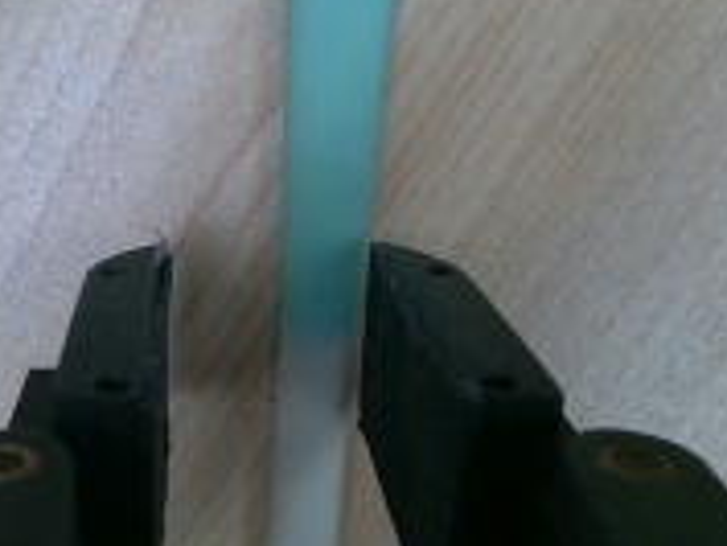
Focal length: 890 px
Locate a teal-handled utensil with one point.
342,47
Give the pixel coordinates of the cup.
not in frame
